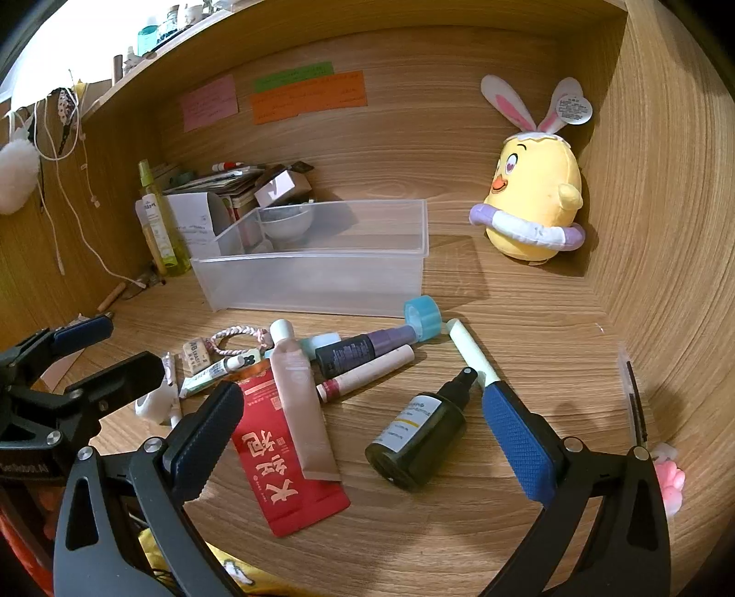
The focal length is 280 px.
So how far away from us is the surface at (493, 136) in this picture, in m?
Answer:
0.351
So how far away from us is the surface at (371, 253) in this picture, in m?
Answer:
0.238
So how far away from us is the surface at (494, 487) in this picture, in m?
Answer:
0.137
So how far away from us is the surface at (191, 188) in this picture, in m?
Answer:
0.394
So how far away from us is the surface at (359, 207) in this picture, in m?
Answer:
0.371
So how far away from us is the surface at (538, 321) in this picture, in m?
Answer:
0.251
